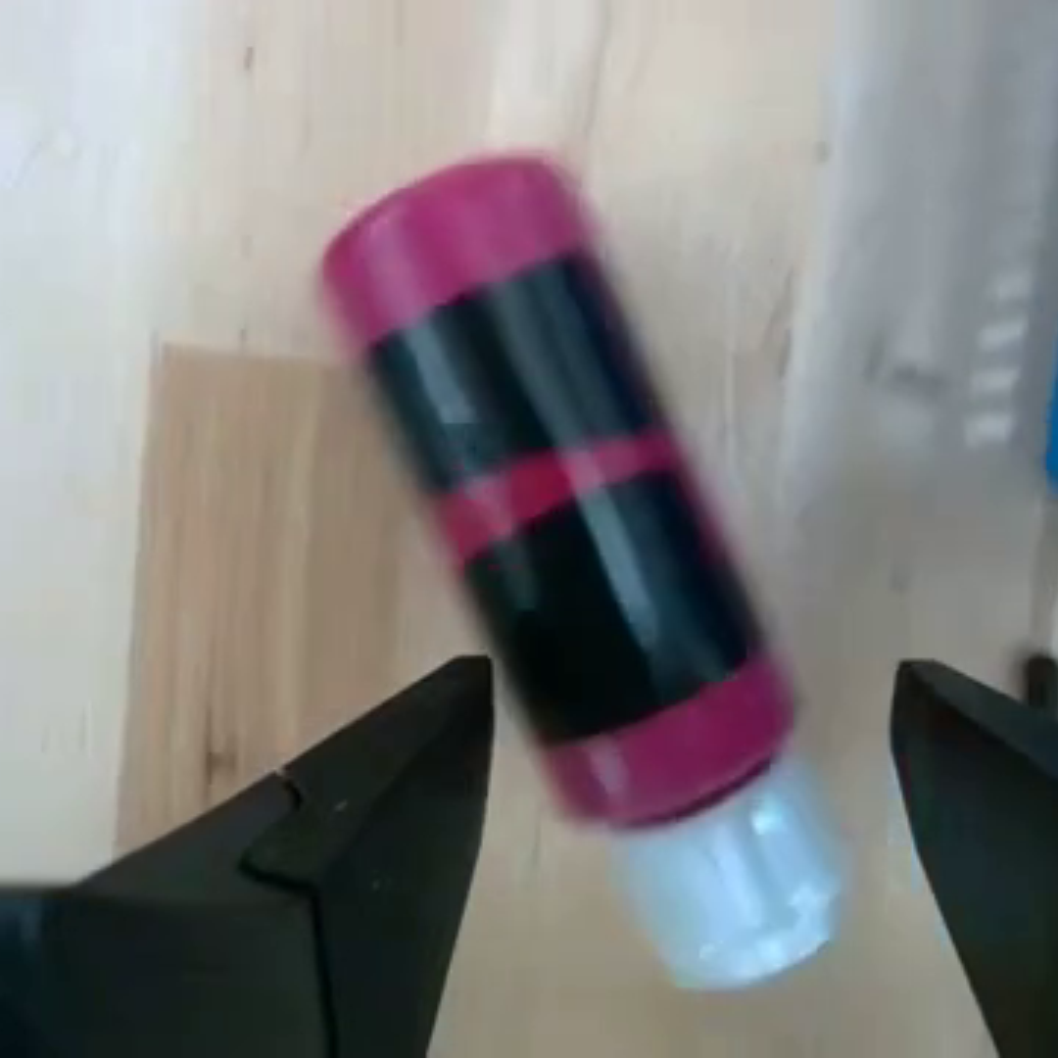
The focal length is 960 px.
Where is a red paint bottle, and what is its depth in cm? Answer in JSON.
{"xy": [559, 530], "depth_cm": 10.5}
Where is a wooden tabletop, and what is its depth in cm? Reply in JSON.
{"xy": [48, 383], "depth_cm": 13.5}
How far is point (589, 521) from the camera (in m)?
0.105
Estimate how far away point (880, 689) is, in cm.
14.0
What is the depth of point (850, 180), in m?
0.134
